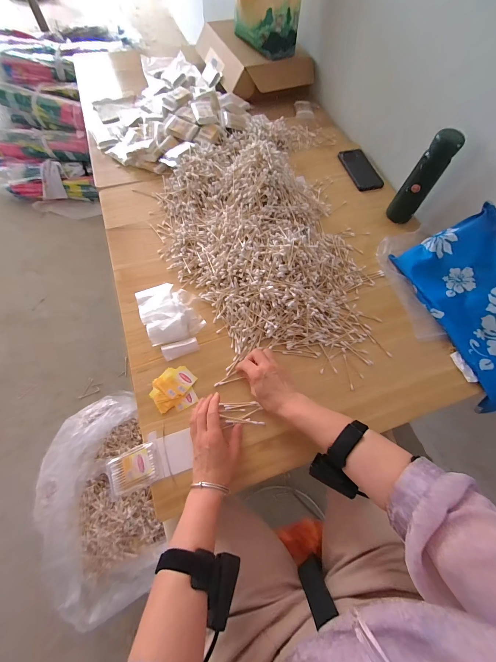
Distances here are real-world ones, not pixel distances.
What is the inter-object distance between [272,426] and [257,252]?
323 mm

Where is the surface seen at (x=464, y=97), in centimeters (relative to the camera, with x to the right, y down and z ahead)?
(40.0, -43.2, 47.5)

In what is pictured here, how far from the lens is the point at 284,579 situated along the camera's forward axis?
38.2cm

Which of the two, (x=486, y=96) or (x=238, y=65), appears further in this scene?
(x=238, y=65)

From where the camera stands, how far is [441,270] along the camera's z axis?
51.1cm

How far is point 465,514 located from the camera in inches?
9.33

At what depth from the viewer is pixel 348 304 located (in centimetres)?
52.6

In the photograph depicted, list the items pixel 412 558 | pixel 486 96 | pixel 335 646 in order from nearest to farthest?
pixel 335 646 < pixel 412 558 < pixel 486 96

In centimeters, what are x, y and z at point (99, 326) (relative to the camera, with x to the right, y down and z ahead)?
(-55.8, -1.6, 96.3)

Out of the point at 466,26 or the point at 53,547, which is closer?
the point at 466,26

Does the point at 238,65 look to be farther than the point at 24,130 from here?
No

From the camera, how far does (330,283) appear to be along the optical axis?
538mm

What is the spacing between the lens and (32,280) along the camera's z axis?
1.123 metres

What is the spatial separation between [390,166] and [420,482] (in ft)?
2.357

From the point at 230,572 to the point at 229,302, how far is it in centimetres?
40.3

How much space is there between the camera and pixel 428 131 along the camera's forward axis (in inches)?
21.71

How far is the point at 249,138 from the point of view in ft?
2.149

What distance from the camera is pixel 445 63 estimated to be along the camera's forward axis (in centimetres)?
49.6

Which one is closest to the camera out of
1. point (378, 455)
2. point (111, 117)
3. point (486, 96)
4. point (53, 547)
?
point (378, 455)

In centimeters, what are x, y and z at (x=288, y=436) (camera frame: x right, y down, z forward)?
(6.8, 17.4, 42.6)

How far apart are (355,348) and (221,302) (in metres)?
0.277

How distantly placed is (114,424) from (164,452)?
0.412m

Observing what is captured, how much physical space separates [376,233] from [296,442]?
503 mm
